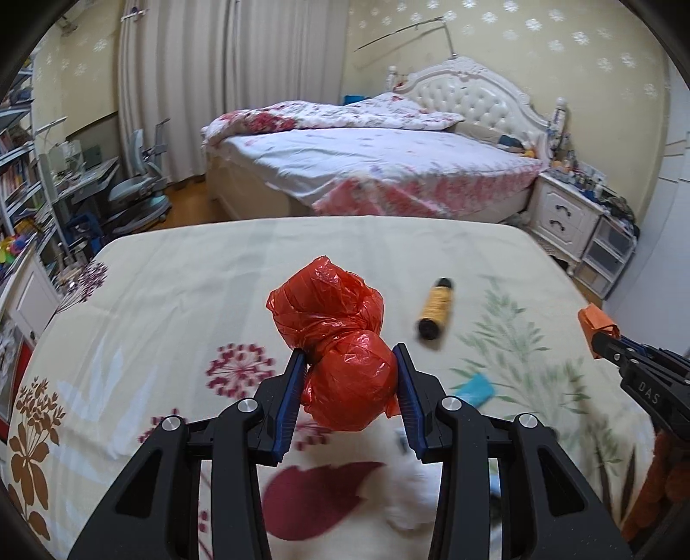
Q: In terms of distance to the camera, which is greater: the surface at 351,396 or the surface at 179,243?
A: the surface at 179,243
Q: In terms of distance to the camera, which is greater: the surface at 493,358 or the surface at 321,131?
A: the surface at 321,131
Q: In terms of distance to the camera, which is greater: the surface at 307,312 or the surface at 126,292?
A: the surface at 126,292
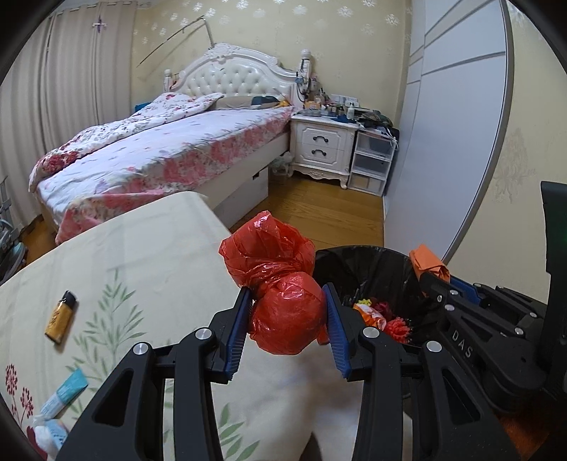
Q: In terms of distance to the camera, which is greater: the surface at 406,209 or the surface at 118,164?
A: the surface at 406,209
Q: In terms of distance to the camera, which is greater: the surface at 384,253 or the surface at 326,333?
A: the surface at 384,253
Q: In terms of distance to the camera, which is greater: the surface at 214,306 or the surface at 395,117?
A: the surface at 395,117
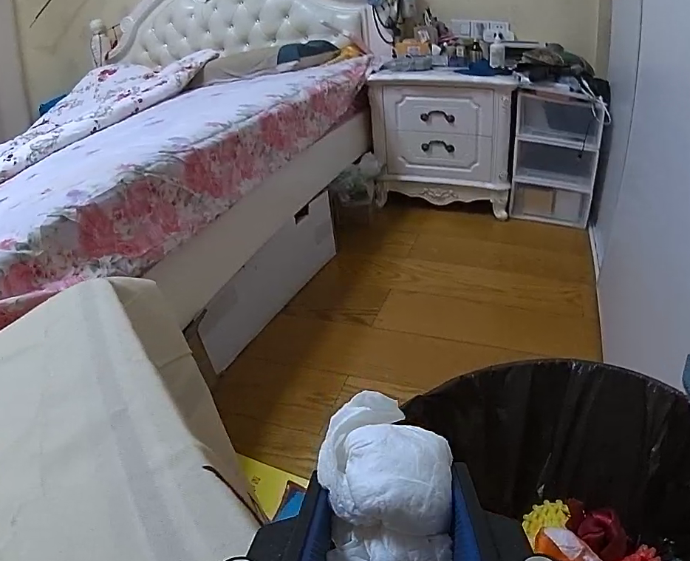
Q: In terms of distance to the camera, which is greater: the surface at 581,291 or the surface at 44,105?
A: the surface at 44,105
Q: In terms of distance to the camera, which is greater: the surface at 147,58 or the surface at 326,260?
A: the surface at 147,58
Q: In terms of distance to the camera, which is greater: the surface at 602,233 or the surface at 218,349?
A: the surface at 602,233
